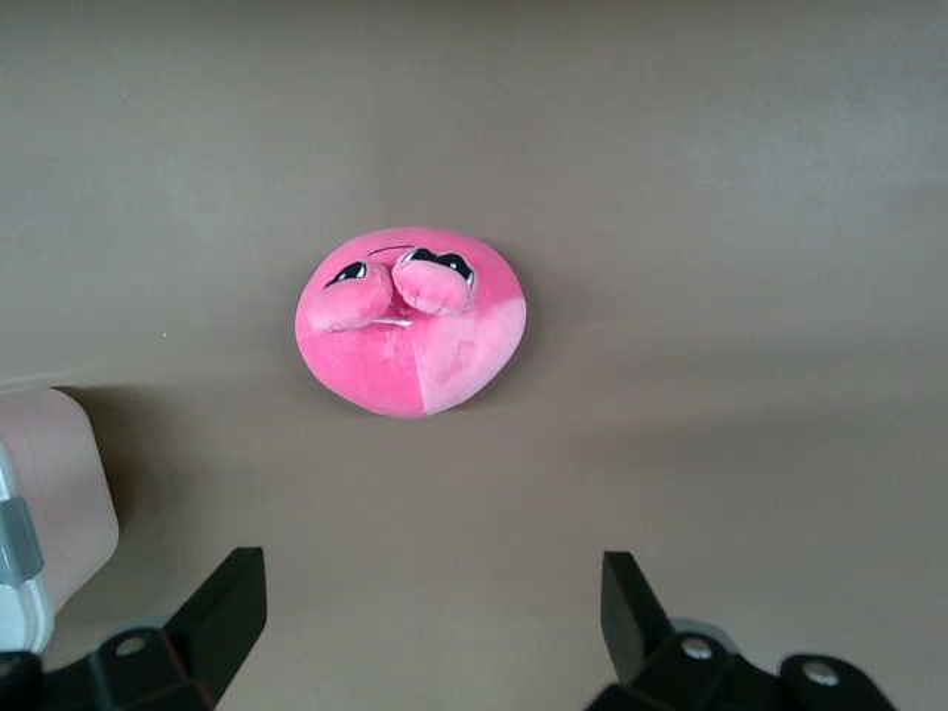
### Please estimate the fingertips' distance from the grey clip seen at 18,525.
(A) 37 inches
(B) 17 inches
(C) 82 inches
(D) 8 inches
B

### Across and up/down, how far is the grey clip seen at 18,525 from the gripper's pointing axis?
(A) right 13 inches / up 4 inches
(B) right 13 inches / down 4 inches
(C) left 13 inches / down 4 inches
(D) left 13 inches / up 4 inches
C

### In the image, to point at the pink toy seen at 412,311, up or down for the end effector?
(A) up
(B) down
A

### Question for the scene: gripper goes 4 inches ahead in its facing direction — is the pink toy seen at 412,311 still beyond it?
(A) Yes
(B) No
A

